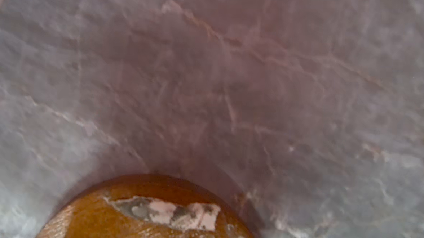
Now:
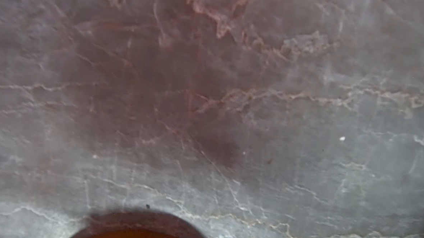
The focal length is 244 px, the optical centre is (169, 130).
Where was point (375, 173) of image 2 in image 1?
out of view
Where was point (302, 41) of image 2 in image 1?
out of view
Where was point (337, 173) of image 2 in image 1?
out of view
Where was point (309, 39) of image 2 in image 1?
out of view
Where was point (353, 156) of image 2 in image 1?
out of view
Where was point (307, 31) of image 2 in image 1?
out of view
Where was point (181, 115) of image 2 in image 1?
out of view
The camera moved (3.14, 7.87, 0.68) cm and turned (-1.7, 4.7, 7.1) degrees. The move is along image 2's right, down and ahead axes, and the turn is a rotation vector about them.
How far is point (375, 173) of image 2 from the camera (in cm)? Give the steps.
Match in image 1: out of view, so can't triangulate
Estimated depth ≈ 12.3 cm
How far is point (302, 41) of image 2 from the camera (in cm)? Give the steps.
Match in image 1: out of view, so can't triangulate
Estimated depth ≈ 11.0 cm
